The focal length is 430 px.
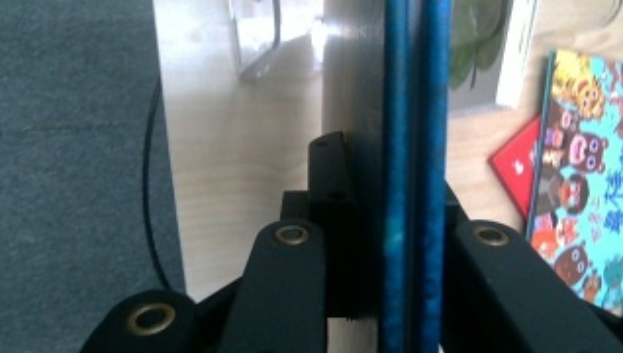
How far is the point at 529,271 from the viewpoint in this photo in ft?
0.22

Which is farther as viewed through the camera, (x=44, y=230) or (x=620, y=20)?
(x=44, y=230)

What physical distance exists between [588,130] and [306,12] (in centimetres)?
31.7

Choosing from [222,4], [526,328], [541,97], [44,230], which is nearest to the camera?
[526,328]

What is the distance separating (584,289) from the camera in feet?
1.49

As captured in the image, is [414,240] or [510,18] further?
[510,18]

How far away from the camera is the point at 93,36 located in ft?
2.93

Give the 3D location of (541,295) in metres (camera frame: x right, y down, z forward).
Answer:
(0.033, 0.017, 0.061)

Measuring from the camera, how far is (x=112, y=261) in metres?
0.95

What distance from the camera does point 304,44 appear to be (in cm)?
36.4

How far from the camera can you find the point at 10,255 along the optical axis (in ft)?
2.94

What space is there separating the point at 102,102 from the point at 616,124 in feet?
2.98

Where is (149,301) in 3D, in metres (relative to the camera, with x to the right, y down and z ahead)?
(-0.024, 0.019, 0.064)

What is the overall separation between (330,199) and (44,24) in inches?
39.69

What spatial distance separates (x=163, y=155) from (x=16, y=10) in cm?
40.4

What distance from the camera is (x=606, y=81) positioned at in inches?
17.12

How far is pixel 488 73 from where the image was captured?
282mm

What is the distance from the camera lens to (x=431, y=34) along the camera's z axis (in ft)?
0.20

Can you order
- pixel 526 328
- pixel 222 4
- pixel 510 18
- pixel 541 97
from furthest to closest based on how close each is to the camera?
1. pixel 541 97
2. pixel 222 4
3. pixel 510 18
4. pixel 526 328

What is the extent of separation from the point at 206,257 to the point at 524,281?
0.32 m

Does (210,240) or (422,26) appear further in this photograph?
(210,240)

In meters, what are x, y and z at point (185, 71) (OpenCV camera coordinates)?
(-0.101, -0.084, 0.340)
